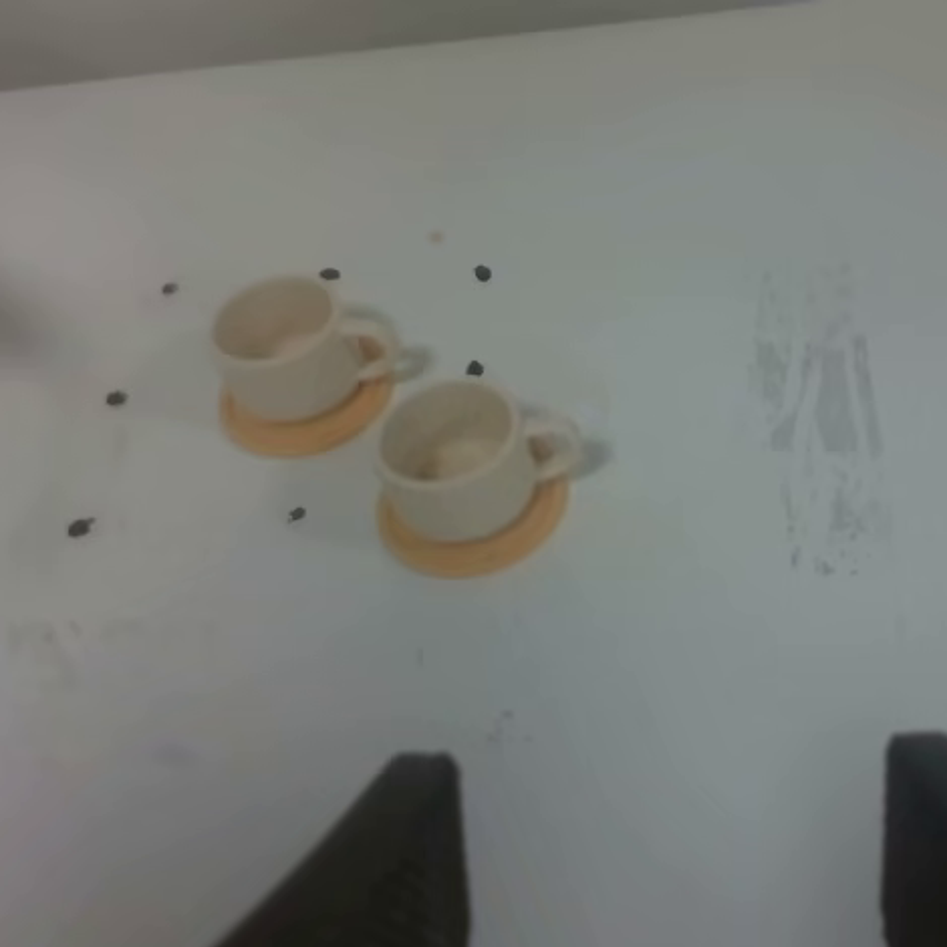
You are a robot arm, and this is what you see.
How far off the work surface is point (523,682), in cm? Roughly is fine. 0
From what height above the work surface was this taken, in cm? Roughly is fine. 35
